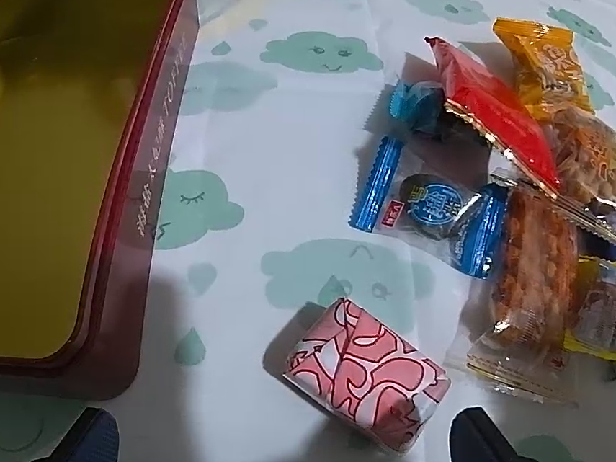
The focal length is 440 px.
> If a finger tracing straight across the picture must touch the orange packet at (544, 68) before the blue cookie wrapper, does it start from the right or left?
right
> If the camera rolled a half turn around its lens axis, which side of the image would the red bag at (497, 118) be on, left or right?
left
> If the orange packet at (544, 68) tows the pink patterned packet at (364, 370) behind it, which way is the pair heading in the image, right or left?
right
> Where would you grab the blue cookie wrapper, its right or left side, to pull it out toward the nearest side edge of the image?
right
